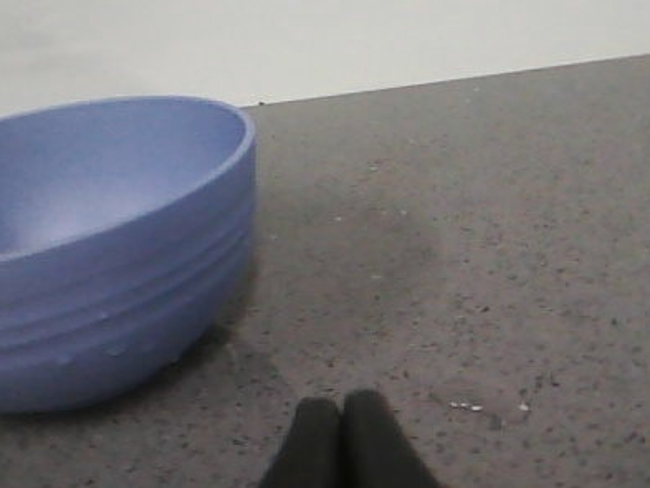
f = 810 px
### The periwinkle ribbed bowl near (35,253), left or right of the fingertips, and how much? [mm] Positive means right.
-76

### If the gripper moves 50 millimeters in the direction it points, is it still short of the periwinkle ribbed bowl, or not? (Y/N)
Y

